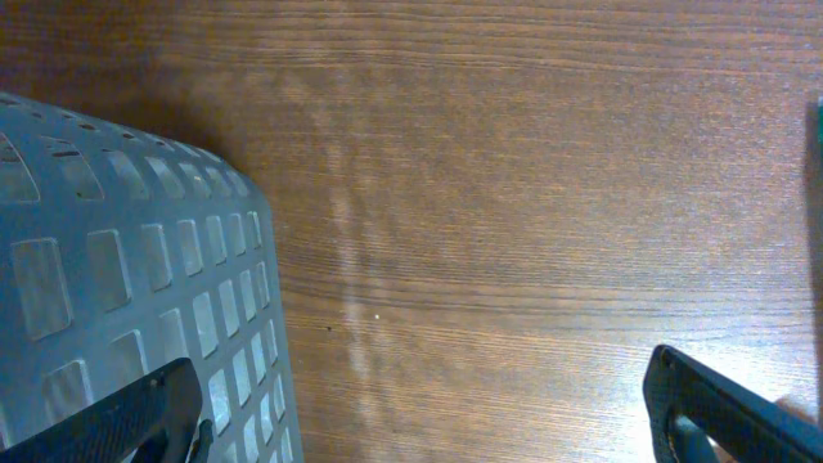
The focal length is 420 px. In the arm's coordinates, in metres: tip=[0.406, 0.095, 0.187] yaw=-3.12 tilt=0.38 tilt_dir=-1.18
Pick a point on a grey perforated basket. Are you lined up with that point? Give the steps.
Grey perforated basket: pixel (138, 269)
Spot straight below the gripper: (452, 252)
Error right in the picture: about -0.105 m
Error up in the picture: about 0.014 m, ignoring height (the point only appears below the landing spot because of the viewpoint)
Picture right, in the arm's axes = (cos(yaw), sin(yaw)) = (cos(-3.12), sin(-3.12)) = (-1.000, -0.022)
Picture up, in the arm's axes = (-sin(yaw), cos(yaw)) = (0.022, -1.000)
Move = error right * picture right + error up * picture up = -0.105 * (-1.000, -0.022) + 0.014 * (0.022, -1.000) = (0.105, -0.012) m
Goal = tip + move = (0.406, 0.095) + (0.105, -0.012) = (0.511, 0.083) m
Distance to move = sqrt(0.105^2 + (-0.012)^2) = 0.106 m
Lined up (within 0.02 m)? 0.106 >= 0.02, so no
